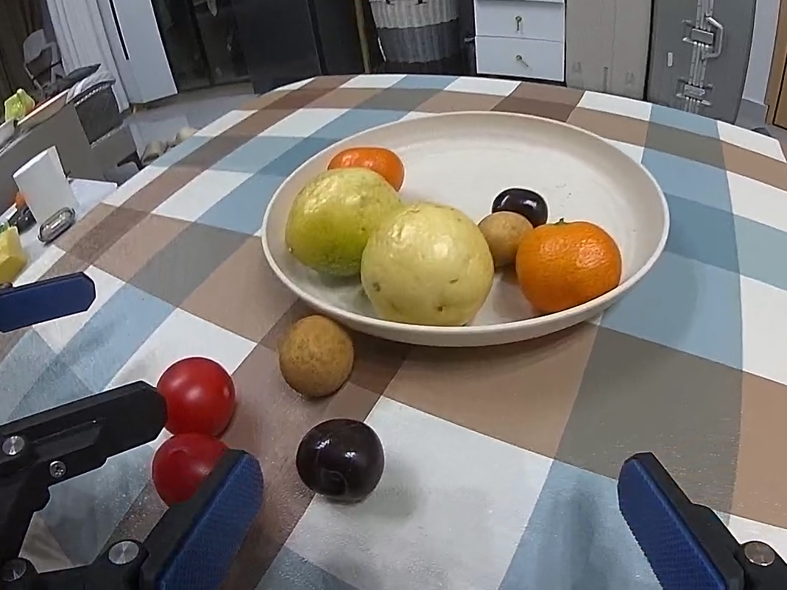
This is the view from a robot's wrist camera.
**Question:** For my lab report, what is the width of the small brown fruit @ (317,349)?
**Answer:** About 26mm.

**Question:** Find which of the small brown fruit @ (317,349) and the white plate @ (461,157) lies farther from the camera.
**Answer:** The white plate.

